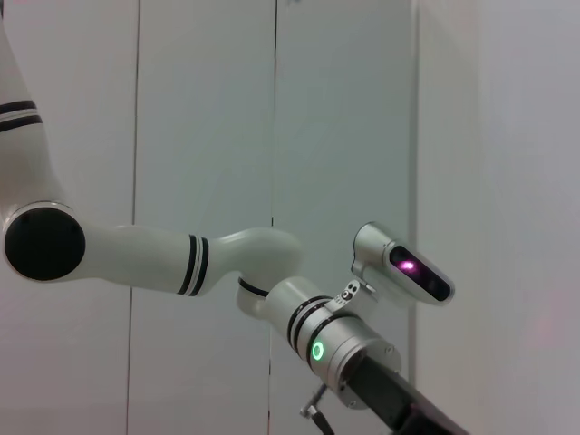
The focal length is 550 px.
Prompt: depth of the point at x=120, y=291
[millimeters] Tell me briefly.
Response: From the viewpoint of this photo, the point at x=120, y=291 is 1359 millimeters away.

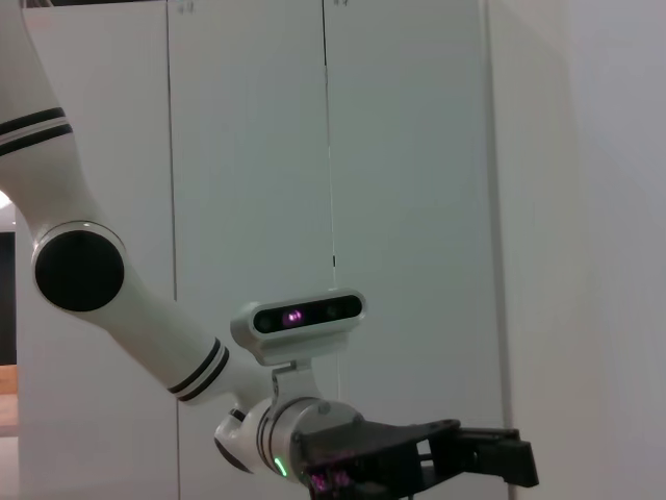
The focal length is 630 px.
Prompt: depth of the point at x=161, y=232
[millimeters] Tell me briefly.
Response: From the viewpoint of this photo, the point at x=161, y=232 is 1374 millimeters away.

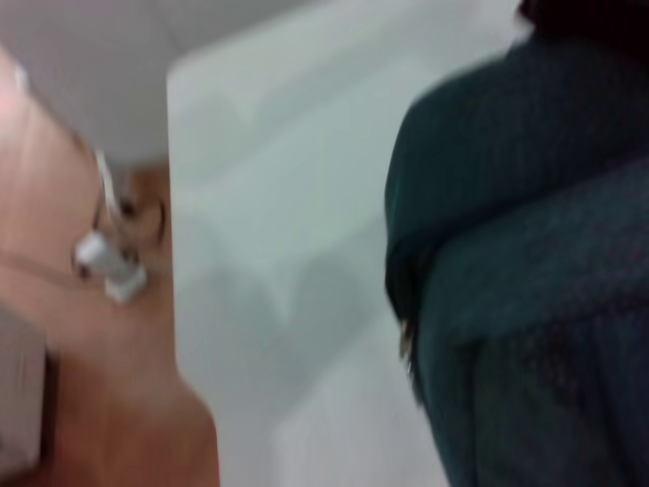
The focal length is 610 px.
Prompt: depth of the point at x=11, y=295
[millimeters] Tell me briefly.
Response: From the viewpoint of this photo, the point at x=11, y=295 is 1683 millimeters away.

